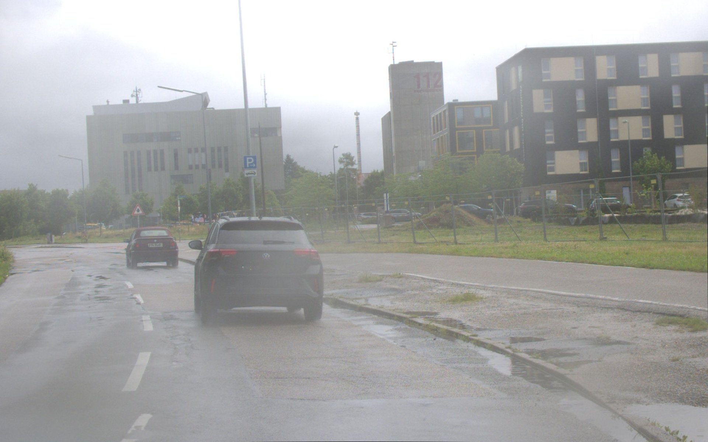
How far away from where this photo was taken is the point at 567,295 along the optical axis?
787 inches

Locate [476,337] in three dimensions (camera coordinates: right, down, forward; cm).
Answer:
(154, 149, 1568)

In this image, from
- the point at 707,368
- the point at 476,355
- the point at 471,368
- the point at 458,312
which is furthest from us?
the point at 458,312

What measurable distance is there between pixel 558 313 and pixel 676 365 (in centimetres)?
598

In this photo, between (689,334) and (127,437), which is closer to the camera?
(127,437)

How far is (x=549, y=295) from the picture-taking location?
67.3 feet

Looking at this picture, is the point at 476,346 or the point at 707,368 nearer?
the point at 707,368

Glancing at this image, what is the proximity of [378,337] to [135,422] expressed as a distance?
24.3ft

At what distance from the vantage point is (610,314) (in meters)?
17.1

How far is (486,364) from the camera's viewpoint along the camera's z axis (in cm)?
1306

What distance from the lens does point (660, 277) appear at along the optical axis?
21796mm

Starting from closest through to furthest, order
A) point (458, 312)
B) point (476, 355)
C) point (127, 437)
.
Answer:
point (127, 437) < point (476, 355) < point (458, 312)

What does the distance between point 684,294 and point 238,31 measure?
77.4 feet

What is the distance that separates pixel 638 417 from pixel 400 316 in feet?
32.2

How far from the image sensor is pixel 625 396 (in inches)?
403

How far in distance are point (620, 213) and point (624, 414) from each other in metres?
28.9

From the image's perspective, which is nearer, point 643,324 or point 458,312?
point 643,324

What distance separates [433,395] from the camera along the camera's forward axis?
34.9 feet

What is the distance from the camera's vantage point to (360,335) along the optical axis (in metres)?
17.6

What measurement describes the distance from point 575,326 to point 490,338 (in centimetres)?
123

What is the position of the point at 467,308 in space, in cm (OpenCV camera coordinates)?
(181, 143, 1979)

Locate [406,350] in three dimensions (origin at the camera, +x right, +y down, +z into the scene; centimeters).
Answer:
(63, 152, 1439)

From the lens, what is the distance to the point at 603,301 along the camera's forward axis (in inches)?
731
